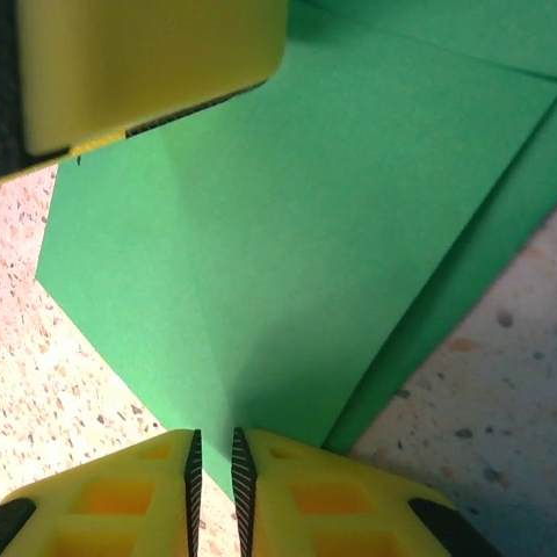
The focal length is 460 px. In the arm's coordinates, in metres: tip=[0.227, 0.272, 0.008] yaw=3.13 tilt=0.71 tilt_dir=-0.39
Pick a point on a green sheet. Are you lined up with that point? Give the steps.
Green sheet: pixel (532, 35)
Where the gripper would land if lowered straight down: (229, 444)
Gap right in the image ≈ 0.045 m
Gap up in the image ≈ 0.070 m
Image right, in the arm's axes = (cos(yaw), sin(yaw)) = (cos(3.13), sin(3.13)) = (-1.000, 0.012)
Image up, in the arm's axes = (-sin(yaw), cos(yaw)) = (-0.012, -1.000)
Move = gap right × image right + gap up × image up = 0.045 × (-1.000, 0.012) + 0.070 × (-0.012, -1.000) = (-0.046, -0.069) m
Target = tip + move = (0.227, 0.272) + (-0.046, -0.069) = (0.181, 0.203) m
Distance to move = √((-0.046)² + (-0.069)²) = 0.083 m
Lined up (within 0.02 m)? 0.083 ≥ 0.02, so no
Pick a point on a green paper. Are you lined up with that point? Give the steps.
Green paper: pixel (238, 252)
Where the gripper would land if lowered straight down: (229, 444)
Gap right in the image ≈ 0.003 m
Gap up in the image ≈ 0.041 m
Image right, in the arm's axes = (cos(yaw), sin(yaw)) = (cos(3.13), sin(3.13)) = (-1.000, 0.012)
Image up, in the arm's axes = (-sin(yaw), cos(yaw)) = (-0.012, -1.000)
Move = gap right × image right + gap up × image up = 0.003 × (-1.000, 0.012) + 0.041 × (-0.012, -1.000) = (-0.003, -0.041) m
Target = tip + move = (0.227, 0.272) + (-0.003, -0.041) = (0.224, 0.231) m
Distance to move = √((-0.003)² + (-0.041)²) = 0.041 m
Lined up (within 0.02 m)? 0.041 ≥ 0.02, so no
